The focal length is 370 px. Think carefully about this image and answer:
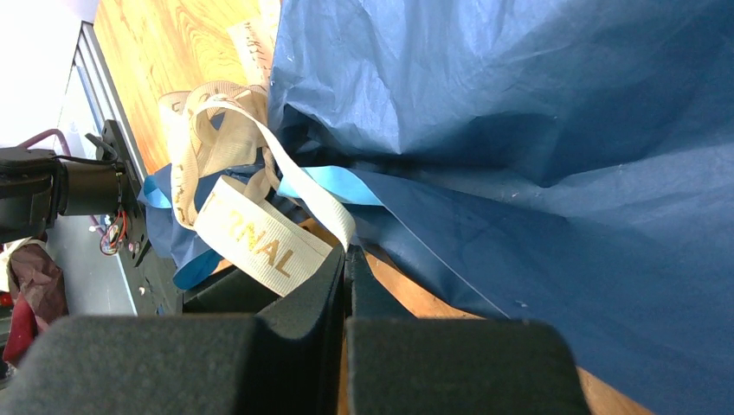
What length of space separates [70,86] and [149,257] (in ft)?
1.34

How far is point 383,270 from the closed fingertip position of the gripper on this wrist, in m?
0.07

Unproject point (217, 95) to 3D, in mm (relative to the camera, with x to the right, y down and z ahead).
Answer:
(-61, -46, 156)

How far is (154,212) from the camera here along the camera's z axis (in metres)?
0.32

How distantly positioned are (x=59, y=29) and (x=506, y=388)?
2.553 feet

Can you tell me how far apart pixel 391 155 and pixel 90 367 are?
9.9 centimetres

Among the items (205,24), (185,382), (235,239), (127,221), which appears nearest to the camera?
(185,382)

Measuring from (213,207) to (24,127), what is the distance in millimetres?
740

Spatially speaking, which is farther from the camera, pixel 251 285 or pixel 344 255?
pixel 251 285

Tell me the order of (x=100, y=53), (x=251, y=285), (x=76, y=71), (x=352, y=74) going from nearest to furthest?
(x=352, y=74), (x=251, y=285), (x=100, y=53), (x=76, y=71)

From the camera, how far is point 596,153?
0.09 meters

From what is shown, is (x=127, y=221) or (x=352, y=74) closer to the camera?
(x=352, y=74)

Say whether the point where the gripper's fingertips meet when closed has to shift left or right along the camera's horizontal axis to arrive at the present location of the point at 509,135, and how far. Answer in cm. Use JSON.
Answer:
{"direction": "right", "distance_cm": 4.2}

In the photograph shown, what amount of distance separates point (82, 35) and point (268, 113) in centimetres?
62.5

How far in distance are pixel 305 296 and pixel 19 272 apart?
815mm

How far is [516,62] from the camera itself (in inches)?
2.88

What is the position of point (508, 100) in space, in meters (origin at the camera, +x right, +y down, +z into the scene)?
(0.031, -0.023, 0.080)

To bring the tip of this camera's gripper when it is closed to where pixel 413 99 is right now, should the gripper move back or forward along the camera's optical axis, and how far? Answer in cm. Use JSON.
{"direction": "back", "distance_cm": 4.6}

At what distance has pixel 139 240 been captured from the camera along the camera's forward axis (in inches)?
16.98

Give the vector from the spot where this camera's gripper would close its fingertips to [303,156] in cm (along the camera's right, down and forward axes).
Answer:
(-2.0, -4.0, 1.3)

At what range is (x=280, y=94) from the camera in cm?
15.0

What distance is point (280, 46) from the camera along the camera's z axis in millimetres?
145

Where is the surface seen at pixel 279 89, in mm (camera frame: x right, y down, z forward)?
(-34, -47, 149)

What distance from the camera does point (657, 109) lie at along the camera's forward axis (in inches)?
2.93

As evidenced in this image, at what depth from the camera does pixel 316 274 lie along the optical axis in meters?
0.11

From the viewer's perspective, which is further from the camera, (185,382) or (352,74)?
(352,74)

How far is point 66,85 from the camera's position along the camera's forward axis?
0.63m
